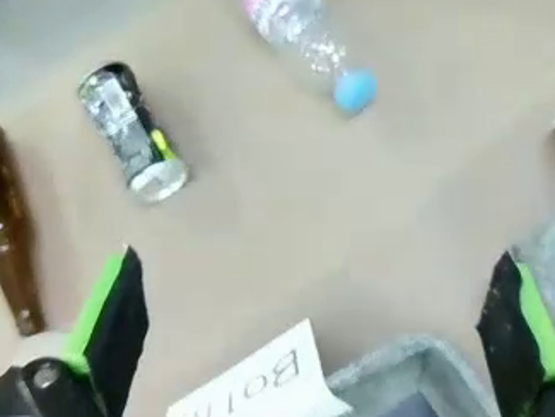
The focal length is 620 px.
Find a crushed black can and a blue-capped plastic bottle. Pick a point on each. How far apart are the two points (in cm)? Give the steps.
Crushed black can: at (110, 96), depth: about 49.4 cm
Blue-capped plastic bottle: at (286, 4), depth: about 48.1 cm
Difference in the image plane: about 16.0 cm
Depth difference = 49.4 - 48.1 = 1.3 cm
Distance = sqrt(difference in the image plane^2 + depth difference^2) = sqrt(16.0^2 + 1.3^2) = 16.1 cm
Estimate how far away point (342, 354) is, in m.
0.429
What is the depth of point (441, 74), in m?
0.483
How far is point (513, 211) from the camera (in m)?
0.433
